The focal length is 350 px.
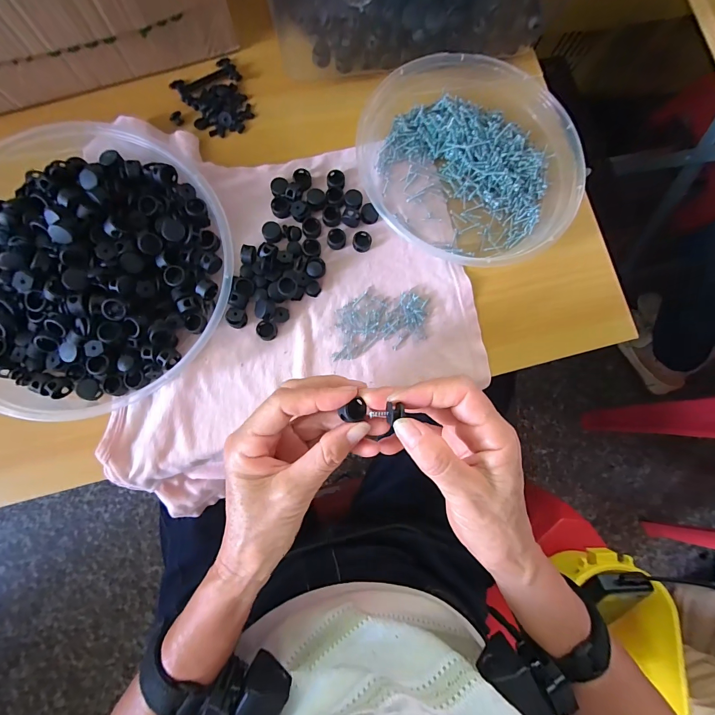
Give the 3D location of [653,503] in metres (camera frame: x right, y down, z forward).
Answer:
(0.737, 0.364, 0.861)

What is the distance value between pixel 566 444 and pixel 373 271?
0.799 metres

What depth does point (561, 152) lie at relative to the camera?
1.074ft

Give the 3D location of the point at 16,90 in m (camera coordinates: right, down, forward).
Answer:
(-0.299, -0.234, 0.303)

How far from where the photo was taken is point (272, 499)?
0.206 metres

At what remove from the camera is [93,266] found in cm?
26.7

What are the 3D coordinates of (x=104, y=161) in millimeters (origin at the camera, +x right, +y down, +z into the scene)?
(-213, -165, 291)

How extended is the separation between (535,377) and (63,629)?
3.810 feet

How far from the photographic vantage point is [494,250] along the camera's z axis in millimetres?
332

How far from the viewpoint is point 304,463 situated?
8.33 inches

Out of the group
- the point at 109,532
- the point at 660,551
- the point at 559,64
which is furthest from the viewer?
the point at 660,551

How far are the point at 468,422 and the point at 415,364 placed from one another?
4.36 inches

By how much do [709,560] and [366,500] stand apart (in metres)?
0.946

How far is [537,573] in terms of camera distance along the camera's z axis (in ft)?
0.708

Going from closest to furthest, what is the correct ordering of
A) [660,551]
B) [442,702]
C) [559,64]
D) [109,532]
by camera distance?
[442,702] → [559,64] → [109,532] → [660,551]

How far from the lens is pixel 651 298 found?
87.3 centimetres

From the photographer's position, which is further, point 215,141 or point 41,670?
point 41,670

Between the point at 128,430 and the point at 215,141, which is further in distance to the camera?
the point at 215,141

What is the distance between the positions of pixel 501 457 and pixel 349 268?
8.13 inches

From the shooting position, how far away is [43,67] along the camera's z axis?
29.4cm

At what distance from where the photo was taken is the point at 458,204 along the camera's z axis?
33.5cm

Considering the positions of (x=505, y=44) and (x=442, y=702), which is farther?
(x=505, y=44)

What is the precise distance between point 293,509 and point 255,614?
176mm
